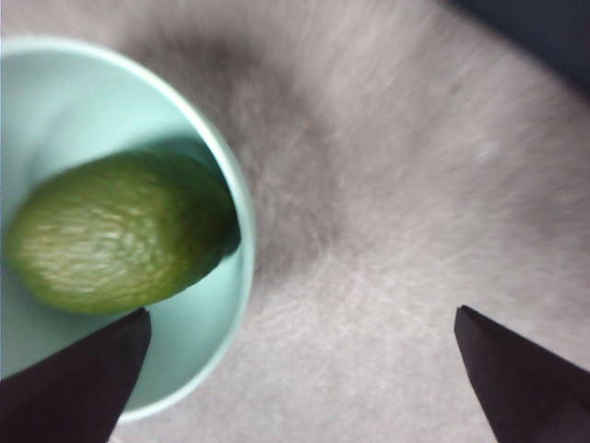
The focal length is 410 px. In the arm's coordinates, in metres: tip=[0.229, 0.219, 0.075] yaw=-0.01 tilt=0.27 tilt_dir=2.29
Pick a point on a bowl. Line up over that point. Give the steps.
Bowl: pixel (80, 101)
Where the gripper would land: (326, 269)
Gap right in the picture ≈ -0.085 m
Gap up in the picture ≈ 0.065 m
Picture right, in the arm's axes = (cos(yaw), sin(yaw)) = (cos(-0.01), sin(-0.01)) = (1.000, -0.010)
Picture up, in the arm's axes = (-sin(yaw), cos(yaw)) = (0.010, 1.000)
Move = gap right × picture right + gap up × picture up = -0.085 × (1.000, -0.010) + 0.065 × (0.010, 1.000) = (-0.084, 0.066) m
Target = tip + move = (0.229, 0.219) + (-0.084, 0.066) = (0.145, 0.285) m
Distance to move = √((-0.084)² + 0.066²) = 0.107 m
Already lined up (within 0.02 m)? 0.107 ≥ 0.02, so no
